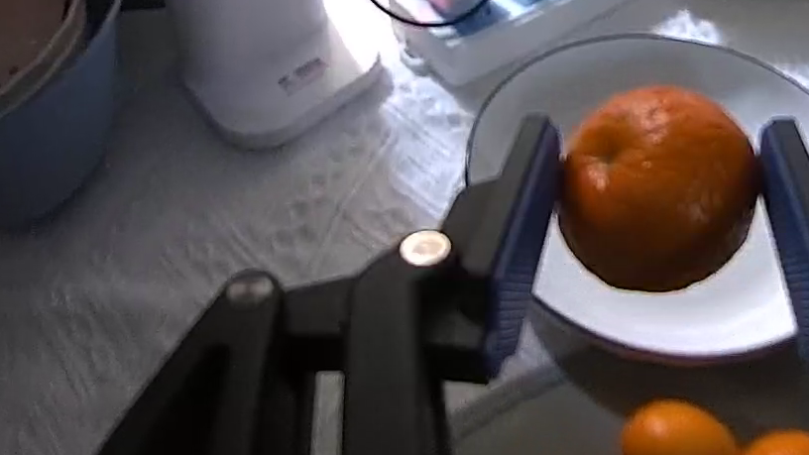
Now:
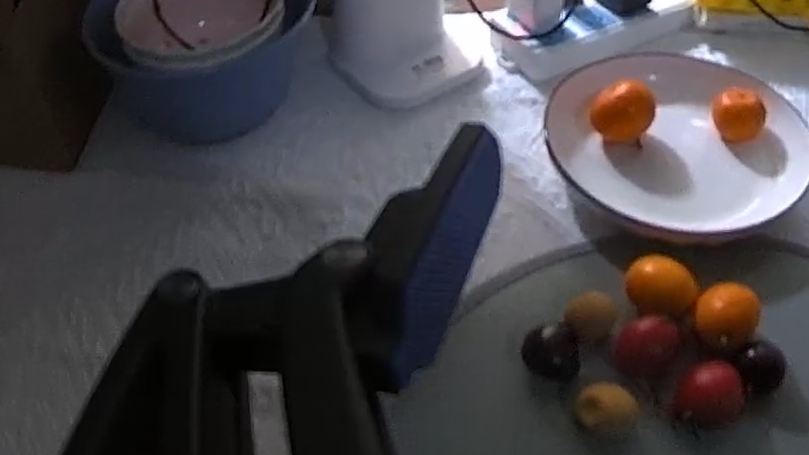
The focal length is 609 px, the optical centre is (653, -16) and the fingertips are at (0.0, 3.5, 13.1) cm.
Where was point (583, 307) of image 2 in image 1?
out of view
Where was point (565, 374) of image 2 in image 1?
out of view
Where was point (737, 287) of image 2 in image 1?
[794, 445]
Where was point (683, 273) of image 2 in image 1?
[708, 426]
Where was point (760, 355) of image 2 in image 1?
out of view
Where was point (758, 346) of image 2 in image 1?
out of view
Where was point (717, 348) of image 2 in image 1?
out of view
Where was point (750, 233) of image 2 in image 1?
[784, 345]
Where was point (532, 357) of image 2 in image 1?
out of view
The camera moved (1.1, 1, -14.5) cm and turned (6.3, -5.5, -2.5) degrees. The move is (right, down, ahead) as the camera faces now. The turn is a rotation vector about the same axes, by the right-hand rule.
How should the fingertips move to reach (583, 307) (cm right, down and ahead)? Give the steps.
Same point in image 1: out of view, so can't triangulate
Depth ≈ 25.4 cm
Right of the camera ≈ -3.3 cm
Down from the camera ≈ 15.1 cm
From the fingertips = (right, down, depth) − fingertips = (-3.3, 15.1, 25.4) − (0.0, 3.5, 13.1) = (-3.3, 11.6, 12.3) cm
Between the fingers? no
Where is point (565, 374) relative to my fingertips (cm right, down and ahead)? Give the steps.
Same point in image 1: out of view, so can't triangulate
Depth ≈ 22.6 cm
Right of the camera ≈ -3.9 cm
Down from the camera ≈ 17.2 cm
From the fingertips = (right, down, depth) − fingertips = (-3.9, 17.2, 22.6) − (0.0, 3.5, 13.1) = (-3.9, 13.7, 9.5) cm
Between the fingers? no
